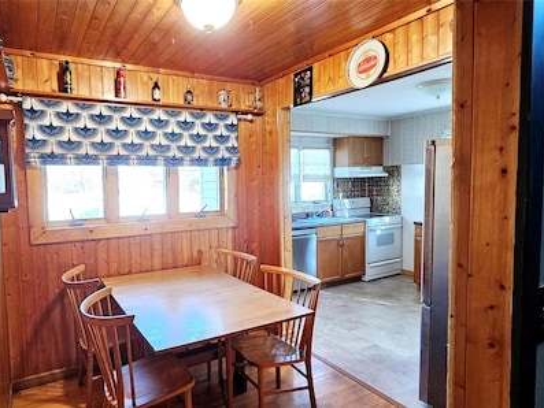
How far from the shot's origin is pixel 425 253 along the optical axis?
2.50 m

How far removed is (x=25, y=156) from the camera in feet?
7.52

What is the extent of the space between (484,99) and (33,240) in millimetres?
2653

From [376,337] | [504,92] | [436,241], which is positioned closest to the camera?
[504,92]

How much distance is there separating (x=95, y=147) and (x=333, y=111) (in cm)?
336

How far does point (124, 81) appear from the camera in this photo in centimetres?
261

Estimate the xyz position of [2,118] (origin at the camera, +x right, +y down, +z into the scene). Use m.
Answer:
(-1.22, -0.39, 1.47)

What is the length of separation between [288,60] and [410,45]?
92 cm

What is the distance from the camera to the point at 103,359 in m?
1.63

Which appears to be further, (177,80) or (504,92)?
(177,80)

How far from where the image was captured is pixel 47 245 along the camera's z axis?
2428 millimetres

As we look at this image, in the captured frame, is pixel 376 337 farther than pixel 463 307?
Yes

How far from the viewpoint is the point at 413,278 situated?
5422 millimetres

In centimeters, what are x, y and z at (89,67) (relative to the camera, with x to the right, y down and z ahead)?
(-134, -100, 249)

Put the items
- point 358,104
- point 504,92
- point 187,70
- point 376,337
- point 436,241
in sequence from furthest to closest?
1. point 358,104
2. point 376,337
3. point 187,70
4. point 436,241
5. point 504,92

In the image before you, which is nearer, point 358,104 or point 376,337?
point 376,337

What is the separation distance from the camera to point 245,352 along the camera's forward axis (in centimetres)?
222

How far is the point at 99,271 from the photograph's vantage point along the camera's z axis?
2.64m

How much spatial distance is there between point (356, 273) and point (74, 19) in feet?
14.7

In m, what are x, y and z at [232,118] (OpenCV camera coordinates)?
(-0.37, -0.75, 3.18)

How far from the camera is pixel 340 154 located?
5.65 metres

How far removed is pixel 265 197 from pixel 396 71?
5.02 feet

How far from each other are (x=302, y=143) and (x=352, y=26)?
3114mm
